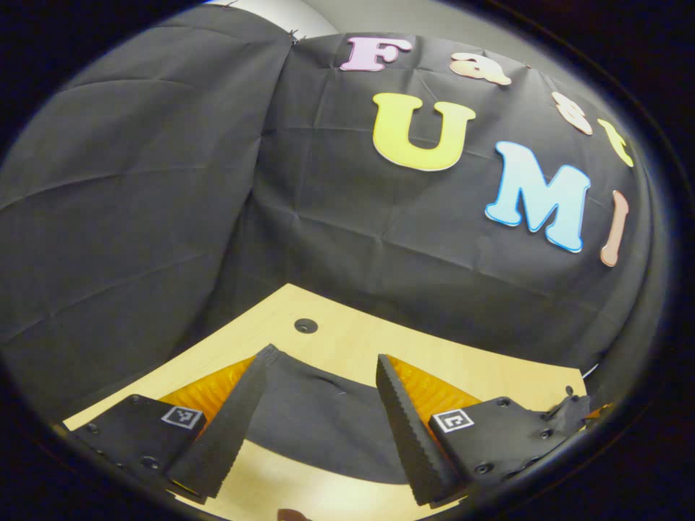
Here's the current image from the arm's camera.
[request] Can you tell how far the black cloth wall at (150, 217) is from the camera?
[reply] 65.1 cm
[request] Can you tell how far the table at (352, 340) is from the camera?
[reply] 58.9 cm
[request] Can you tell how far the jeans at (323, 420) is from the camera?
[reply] 32.6 cm
